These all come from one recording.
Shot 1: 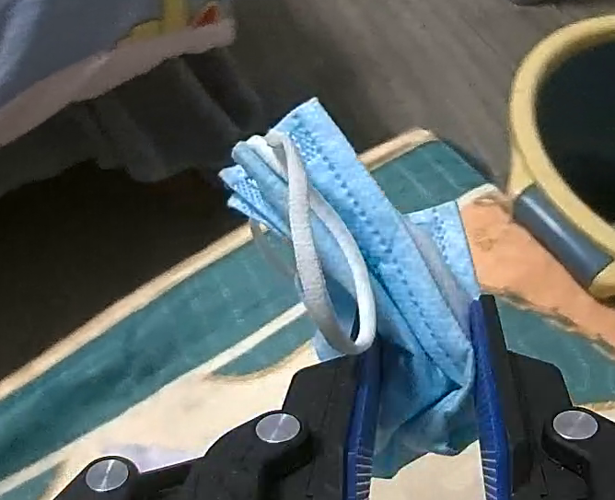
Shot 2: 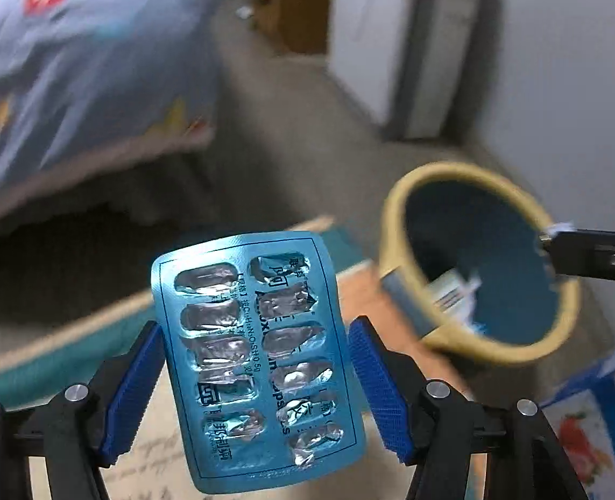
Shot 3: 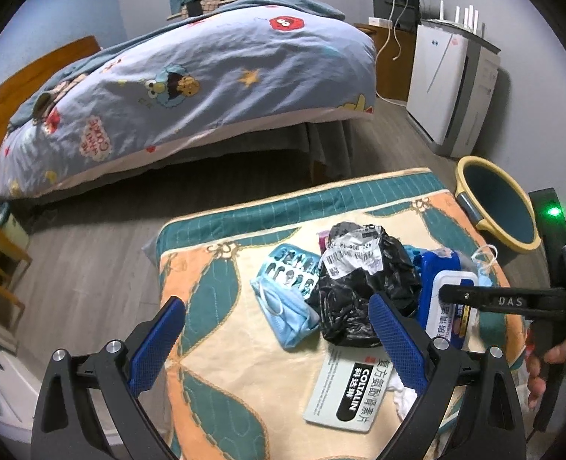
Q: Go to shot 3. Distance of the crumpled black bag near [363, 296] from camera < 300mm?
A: yep
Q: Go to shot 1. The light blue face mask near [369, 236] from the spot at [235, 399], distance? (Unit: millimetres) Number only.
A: 204
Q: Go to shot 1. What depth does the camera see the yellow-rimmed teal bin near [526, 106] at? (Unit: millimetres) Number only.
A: 327
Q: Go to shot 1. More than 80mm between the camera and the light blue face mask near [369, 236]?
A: yep
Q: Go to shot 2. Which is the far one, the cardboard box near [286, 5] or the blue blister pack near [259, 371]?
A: cardboard box
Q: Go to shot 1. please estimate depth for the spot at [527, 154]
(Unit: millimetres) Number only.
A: 304
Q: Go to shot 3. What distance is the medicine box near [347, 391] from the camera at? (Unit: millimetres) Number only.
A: 171
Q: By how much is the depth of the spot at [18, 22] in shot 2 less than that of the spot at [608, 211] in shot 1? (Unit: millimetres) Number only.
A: 287
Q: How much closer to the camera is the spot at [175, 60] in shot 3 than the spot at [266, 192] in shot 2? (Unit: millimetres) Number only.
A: 314
